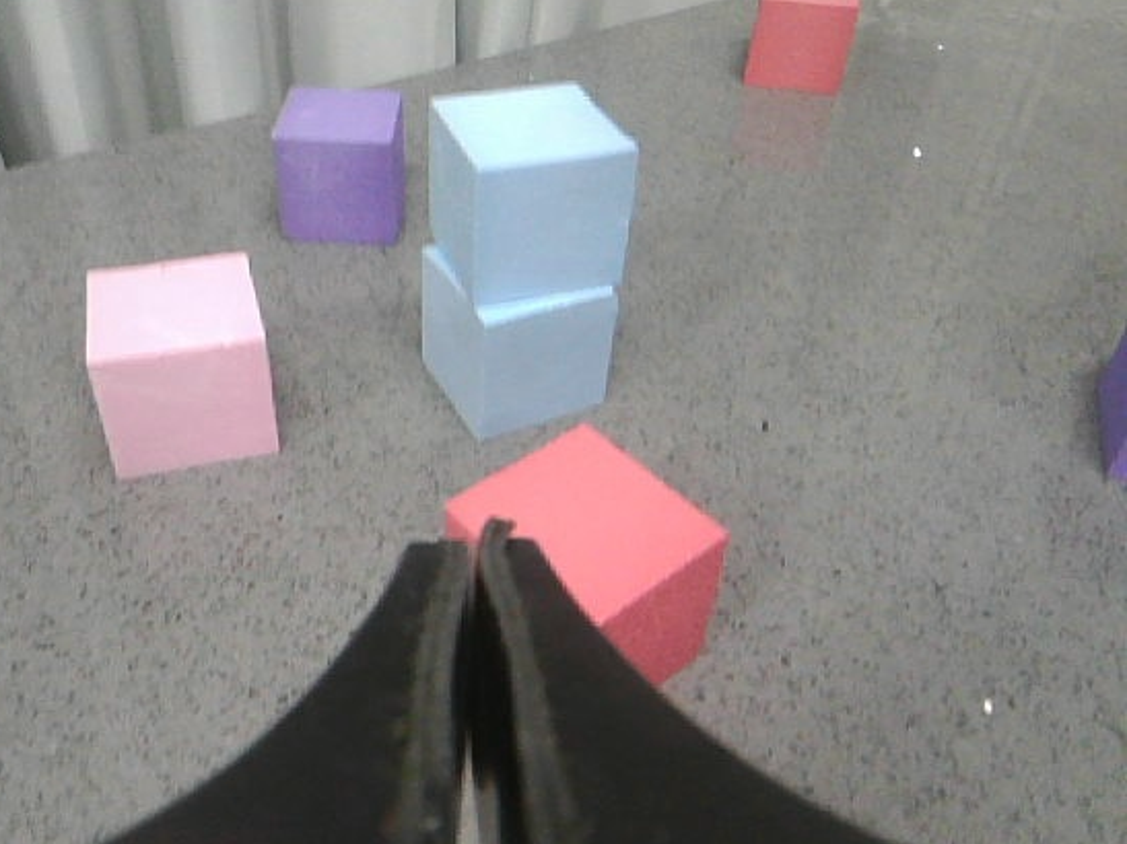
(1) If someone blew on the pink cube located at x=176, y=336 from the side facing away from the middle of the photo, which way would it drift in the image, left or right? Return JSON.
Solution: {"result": "right"}
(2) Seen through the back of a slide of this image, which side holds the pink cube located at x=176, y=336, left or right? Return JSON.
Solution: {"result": "right"}
